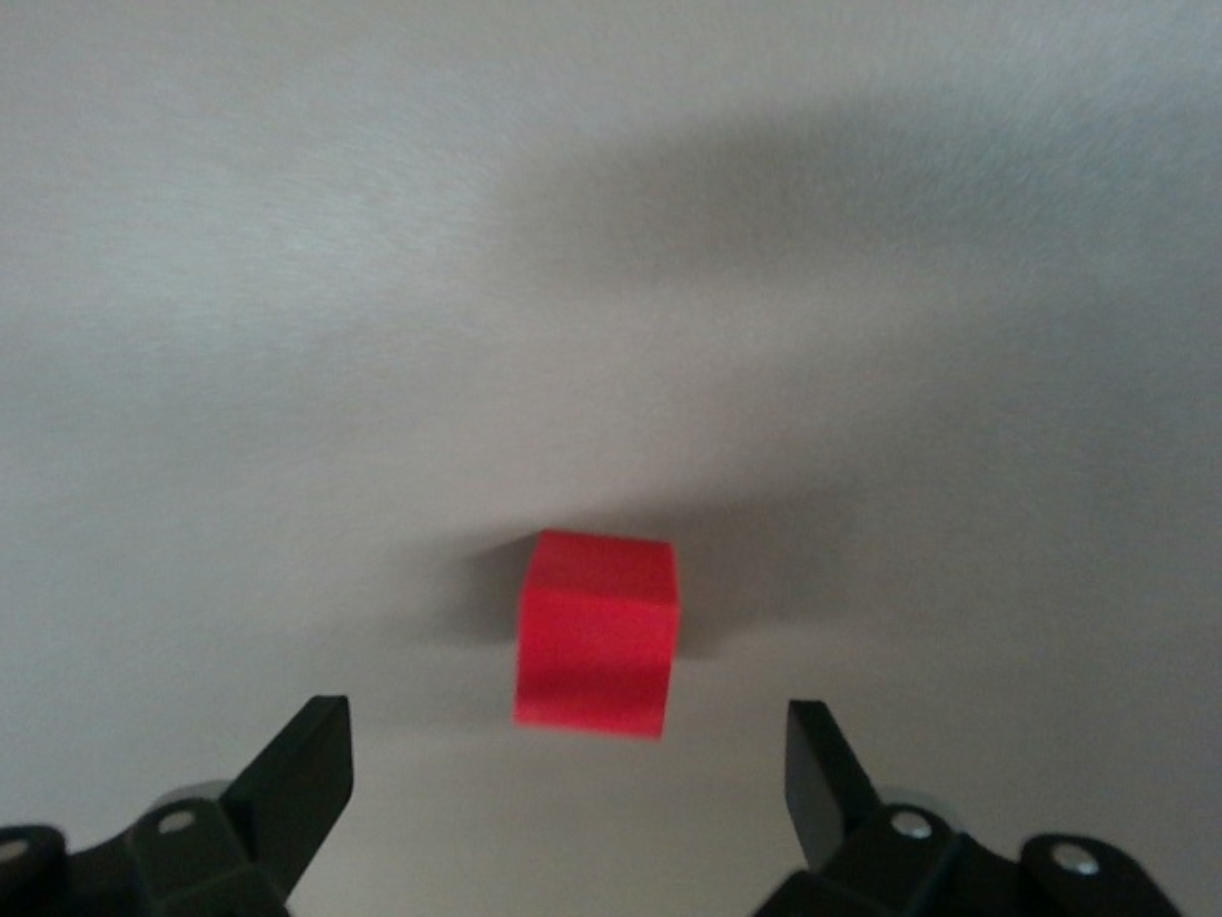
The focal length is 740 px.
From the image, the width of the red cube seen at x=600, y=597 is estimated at 0.034 metres.
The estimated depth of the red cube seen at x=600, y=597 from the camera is 0.159 metres.
